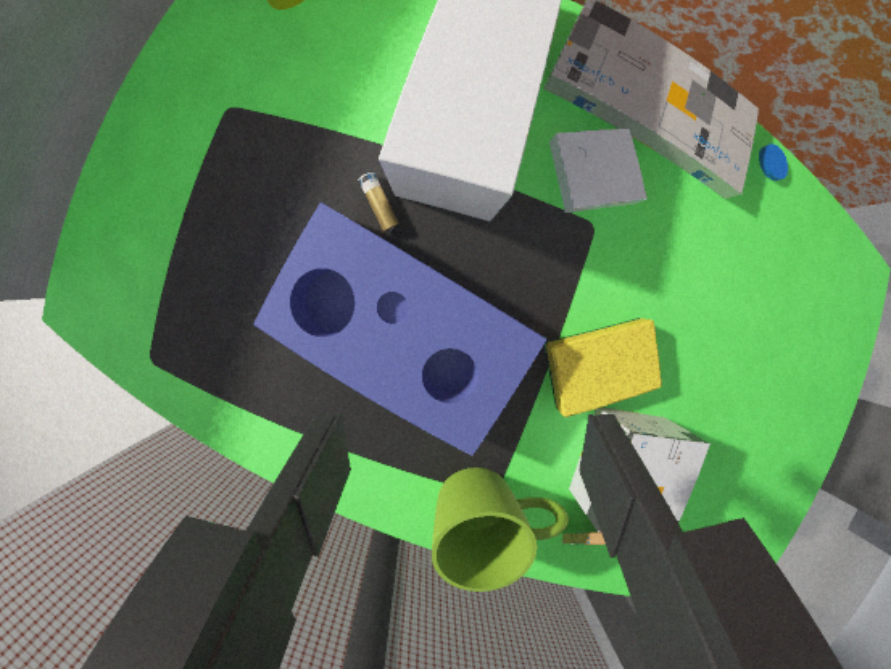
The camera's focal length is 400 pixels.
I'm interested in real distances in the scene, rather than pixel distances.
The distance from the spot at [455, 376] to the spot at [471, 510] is 4.2 inches.
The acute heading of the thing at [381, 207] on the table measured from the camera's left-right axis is 64 deg.
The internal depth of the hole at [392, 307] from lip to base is 0.3 inches.
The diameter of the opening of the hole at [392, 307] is 0.9 inches.
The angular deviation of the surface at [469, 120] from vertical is 90 deg.
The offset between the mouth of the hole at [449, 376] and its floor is 1.4 inches.
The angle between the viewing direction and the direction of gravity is 7 deg.
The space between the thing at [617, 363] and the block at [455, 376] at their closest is 0.6 inches.
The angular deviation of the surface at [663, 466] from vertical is 90 deg.
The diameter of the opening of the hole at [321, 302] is 1.9 inches.
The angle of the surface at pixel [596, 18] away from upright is 90 deg.
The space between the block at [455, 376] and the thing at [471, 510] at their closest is 1.2 inches.
